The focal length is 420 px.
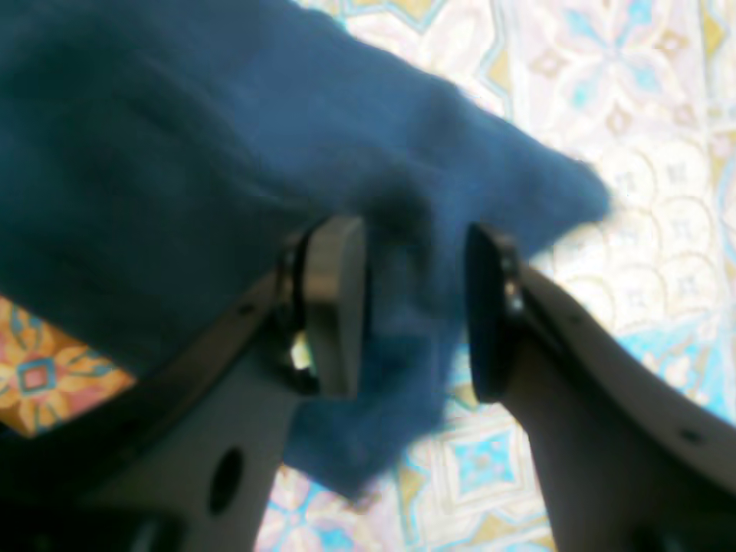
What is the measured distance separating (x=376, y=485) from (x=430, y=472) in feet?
0.086

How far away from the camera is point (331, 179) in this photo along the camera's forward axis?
6.32 inches

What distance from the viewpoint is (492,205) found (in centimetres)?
16.7

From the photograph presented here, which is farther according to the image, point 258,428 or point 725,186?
point 725,186

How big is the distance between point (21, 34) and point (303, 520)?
22.4 cm

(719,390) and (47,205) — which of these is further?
(719,390)

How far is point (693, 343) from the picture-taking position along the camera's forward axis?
0.199m

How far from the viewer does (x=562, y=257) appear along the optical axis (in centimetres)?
19.4

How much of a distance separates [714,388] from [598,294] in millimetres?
83

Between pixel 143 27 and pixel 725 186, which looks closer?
pixel 143 27

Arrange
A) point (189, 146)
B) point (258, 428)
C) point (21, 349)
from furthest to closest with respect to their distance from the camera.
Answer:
1. point (21, 349)
2. point (189, 146)
3. point (258, 428)

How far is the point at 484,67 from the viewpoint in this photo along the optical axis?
0.609 ft

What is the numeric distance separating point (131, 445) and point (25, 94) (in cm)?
15.9

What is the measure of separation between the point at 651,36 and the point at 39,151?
0.858ft

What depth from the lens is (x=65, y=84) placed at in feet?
0.507

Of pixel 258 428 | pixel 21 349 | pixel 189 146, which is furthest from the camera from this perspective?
pixel 21 349

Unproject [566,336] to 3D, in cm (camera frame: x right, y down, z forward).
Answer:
(3.5, 1.1, 7.1)

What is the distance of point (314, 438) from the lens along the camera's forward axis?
0.613 feet

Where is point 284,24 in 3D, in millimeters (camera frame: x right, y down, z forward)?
(-31, -96, 163)

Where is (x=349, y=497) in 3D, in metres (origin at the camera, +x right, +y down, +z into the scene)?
(-0.008, 0.103, 0.196)

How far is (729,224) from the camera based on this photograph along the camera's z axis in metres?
0.195

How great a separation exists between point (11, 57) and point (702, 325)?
12.46 inches

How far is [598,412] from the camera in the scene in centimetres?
5.9
